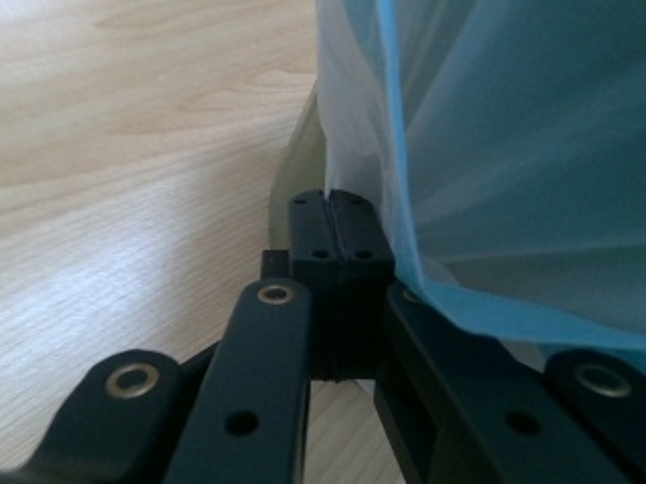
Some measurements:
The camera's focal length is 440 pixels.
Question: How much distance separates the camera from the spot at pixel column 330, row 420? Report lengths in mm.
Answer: 171 mm.

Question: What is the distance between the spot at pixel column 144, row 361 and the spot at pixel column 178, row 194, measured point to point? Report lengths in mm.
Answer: 129 mm.

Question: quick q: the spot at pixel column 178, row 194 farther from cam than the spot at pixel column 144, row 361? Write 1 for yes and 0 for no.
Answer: 1

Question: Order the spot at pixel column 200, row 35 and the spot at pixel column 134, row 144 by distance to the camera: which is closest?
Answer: The spot at pixel column 134, row 144.

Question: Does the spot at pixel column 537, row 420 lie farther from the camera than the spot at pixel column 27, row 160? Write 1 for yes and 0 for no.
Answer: 0

